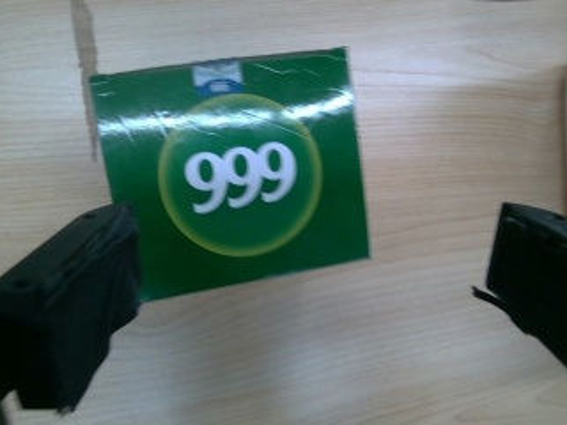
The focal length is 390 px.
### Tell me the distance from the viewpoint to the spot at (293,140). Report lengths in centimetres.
13.2 cm.

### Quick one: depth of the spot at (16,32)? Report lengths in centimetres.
17.9 cm.

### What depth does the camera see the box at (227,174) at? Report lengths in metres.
0.129 m.

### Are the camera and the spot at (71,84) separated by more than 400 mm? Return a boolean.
False

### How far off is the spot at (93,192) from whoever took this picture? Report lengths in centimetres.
19.3 cm.

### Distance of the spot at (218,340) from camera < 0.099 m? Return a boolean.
False

